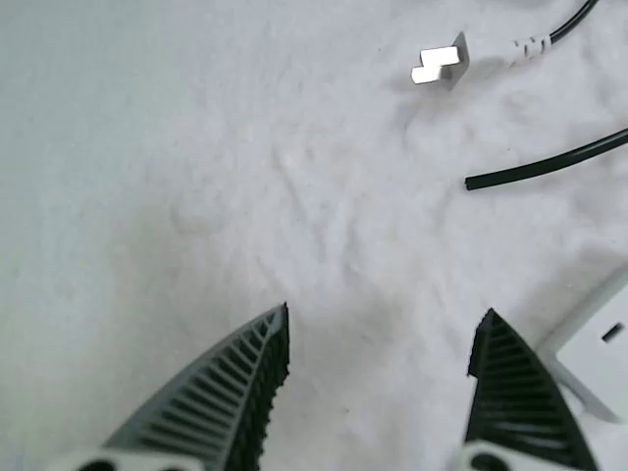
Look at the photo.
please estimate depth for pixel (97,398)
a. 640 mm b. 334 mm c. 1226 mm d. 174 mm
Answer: d
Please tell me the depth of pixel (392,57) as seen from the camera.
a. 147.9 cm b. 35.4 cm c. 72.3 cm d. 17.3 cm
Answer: d
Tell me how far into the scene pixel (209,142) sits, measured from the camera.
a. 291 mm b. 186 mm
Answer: b
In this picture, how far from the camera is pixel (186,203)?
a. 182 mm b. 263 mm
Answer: a
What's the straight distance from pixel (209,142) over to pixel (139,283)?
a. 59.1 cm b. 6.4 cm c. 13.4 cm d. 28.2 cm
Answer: b
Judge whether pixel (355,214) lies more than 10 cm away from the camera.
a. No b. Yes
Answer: b
